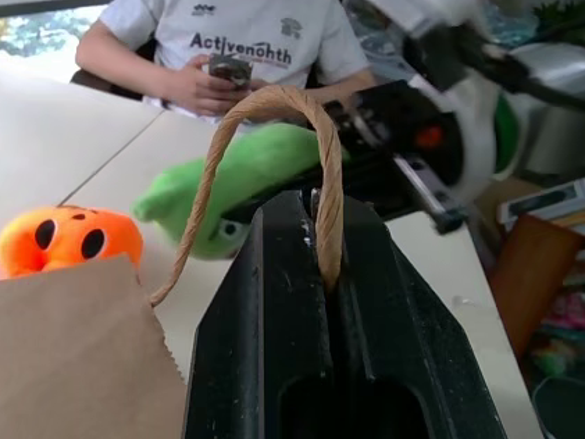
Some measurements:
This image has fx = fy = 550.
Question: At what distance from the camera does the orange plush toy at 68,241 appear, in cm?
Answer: Somewhere near 35.0 centimeters.

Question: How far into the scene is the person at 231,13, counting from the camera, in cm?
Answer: Depth: 103.6 centimeters.

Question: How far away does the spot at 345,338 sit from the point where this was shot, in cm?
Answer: About 6.4 centimeters.

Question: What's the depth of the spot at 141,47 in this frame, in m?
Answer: The depth is 1.053 meters.

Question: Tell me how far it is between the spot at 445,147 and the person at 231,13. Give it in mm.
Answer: Straight line: 889 millimeters.

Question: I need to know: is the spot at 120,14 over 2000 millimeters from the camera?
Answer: nope

